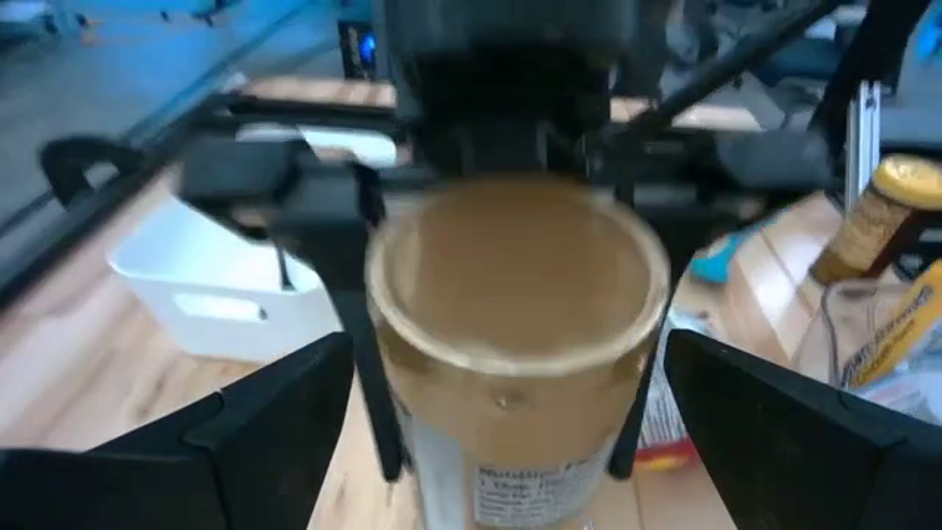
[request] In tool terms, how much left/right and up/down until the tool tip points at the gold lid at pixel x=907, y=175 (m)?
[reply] 0.304 metres to the right and 0.002 metres up should do it.
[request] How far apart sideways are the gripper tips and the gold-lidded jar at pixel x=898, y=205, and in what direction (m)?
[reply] Best guess: 0.300 metres to the right.
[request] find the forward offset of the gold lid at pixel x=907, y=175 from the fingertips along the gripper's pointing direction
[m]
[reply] The gold lid at pixel x=907, y=175: 0.250 metres.
